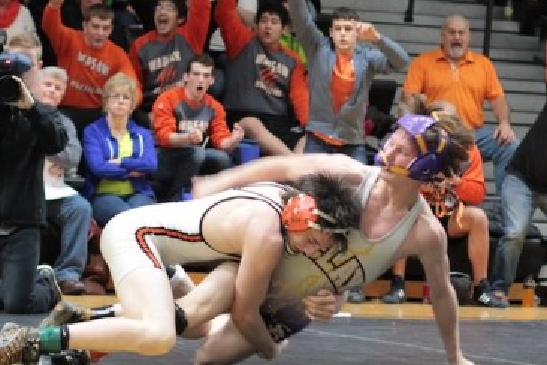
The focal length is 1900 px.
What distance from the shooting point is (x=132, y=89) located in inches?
446

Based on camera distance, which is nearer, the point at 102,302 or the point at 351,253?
the point at 351,253

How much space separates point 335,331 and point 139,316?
10.1ft

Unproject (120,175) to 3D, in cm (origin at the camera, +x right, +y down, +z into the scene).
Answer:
(-91, -4, 1129)

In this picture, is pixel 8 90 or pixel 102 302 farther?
pixel 102 302

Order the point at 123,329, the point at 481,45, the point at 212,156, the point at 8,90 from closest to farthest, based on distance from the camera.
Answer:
the point at 123,329 → the point at 8,90 → the point at 212,156 → the point at 481,45

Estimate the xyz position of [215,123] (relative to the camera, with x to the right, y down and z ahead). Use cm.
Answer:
(-36, -37, 1190)

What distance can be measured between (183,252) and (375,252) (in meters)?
0.67

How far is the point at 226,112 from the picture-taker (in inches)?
496

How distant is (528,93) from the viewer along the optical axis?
49.3 ft

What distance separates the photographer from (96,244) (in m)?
11.3

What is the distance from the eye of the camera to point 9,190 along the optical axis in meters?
9.12

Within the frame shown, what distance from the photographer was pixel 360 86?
11.8m

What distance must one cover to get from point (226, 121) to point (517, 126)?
9.98ft

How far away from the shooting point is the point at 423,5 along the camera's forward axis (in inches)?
615

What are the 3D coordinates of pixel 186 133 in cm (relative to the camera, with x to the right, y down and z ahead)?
(-53, -29, 1150)

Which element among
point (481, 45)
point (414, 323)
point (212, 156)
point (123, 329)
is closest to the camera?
point (123, 329)

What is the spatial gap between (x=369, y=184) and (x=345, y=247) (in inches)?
8.8

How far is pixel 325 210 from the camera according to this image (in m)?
6.10

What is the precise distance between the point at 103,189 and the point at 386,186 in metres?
5.35

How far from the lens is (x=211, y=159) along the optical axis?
38.5ft

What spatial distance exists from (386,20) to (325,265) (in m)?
9.12

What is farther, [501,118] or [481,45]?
[481,45]
